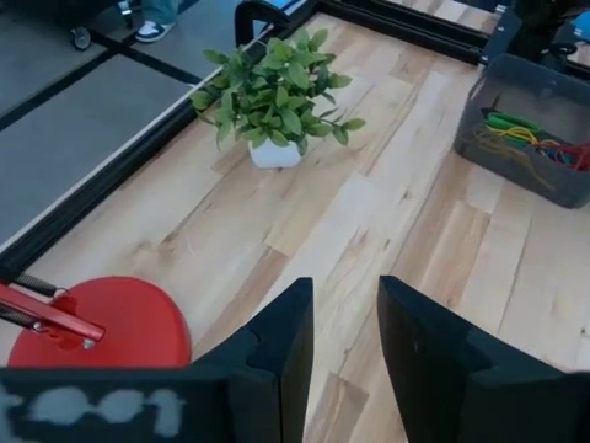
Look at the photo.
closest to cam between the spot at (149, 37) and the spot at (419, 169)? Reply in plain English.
The spot at (419, 169), it seems.
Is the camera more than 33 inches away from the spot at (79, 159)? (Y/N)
Y.
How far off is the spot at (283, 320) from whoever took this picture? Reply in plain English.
I'd say 3 inches.
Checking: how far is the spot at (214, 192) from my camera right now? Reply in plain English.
19 inches or so.
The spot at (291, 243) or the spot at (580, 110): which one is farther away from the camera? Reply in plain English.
The spot at (580, 110), I'd say.
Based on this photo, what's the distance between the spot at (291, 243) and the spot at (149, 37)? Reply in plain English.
Around 84 inches.
